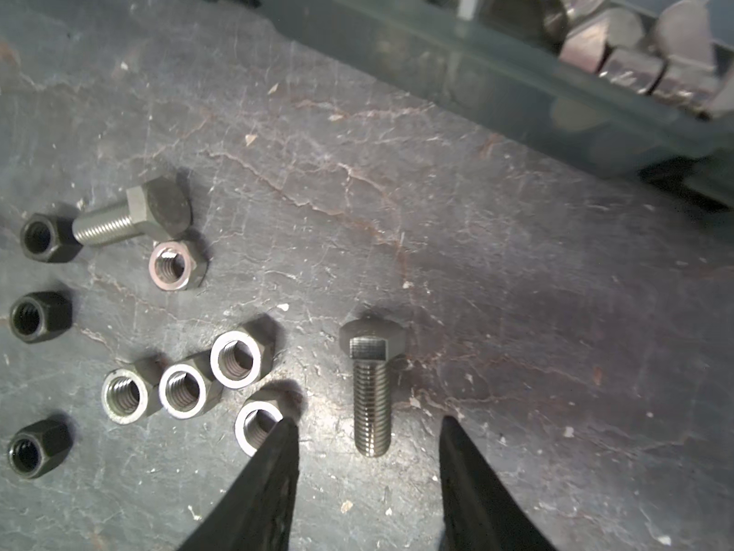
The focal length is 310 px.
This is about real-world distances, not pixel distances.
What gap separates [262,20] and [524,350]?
7.29 inches

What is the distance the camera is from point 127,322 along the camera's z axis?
155 millimetres

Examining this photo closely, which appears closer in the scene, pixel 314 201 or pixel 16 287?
pixel 314 201

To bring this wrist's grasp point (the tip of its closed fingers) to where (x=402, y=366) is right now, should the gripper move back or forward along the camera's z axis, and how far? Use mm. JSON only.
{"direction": "forward", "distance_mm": 43}

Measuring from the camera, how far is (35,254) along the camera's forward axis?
14.7 cm

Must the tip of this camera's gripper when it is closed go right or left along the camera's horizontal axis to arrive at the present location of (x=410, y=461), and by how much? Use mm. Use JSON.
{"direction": "right", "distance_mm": 20}

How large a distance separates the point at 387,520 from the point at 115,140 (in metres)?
0.216

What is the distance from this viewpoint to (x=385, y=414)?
0.127 m

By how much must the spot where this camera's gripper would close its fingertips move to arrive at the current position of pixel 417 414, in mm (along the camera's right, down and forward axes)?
(23, 11, 43)

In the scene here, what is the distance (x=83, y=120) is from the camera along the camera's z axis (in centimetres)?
15.6

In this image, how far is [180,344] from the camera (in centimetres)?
15.2

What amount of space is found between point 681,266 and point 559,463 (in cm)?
9.0

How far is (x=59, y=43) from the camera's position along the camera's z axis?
157mm

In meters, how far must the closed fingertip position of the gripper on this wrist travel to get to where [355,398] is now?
0.033

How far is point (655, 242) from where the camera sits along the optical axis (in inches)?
4.90

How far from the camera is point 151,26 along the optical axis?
15.0 centimetres

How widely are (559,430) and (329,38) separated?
0.179m

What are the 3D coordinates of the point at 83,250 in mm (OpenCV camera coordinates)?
(-145, -12, 158)

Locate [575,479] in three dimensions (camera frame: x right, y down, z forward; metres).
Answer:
(0.087, 0.080, 0.131)

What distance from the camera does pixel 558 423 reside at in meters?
0.131

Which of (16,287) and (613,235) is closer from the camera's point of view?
(613,235)

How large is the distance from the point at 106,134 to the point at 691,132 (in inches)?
9.18

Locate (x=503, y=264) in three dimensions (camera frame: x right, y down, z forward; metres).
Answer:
(0.059, -0.005, 0.132)

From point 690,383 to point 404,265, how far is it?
0.123m

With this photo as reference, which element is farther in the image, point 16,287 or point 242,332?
point 16,287
